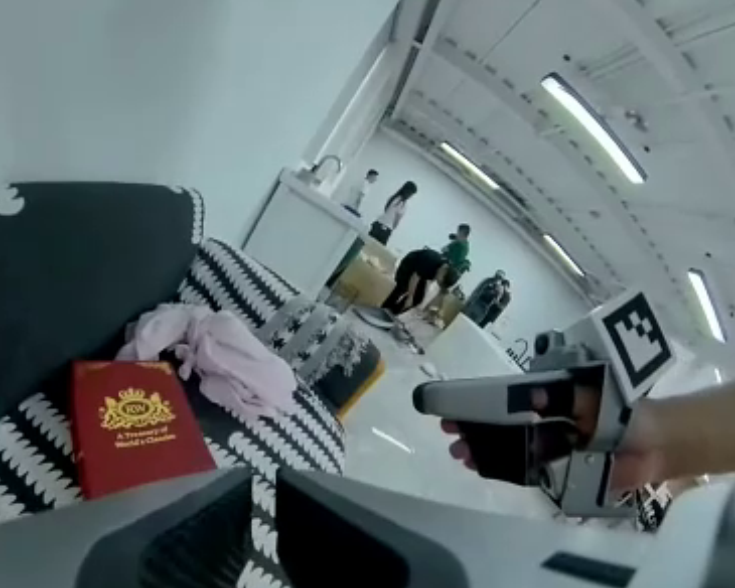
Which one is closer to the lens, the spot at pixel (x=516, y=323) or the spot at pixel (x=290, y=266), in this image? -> The spot at pixel (x=290, y=266).
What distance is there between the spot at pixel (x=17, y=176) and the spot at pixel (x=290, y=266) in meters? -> Approximately 1.32m.
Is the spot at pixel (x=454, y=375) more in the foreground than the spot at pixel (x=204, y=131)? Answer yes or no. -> No.
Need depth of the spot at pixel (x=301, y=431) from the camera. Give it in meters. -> Approximately 0.58m.
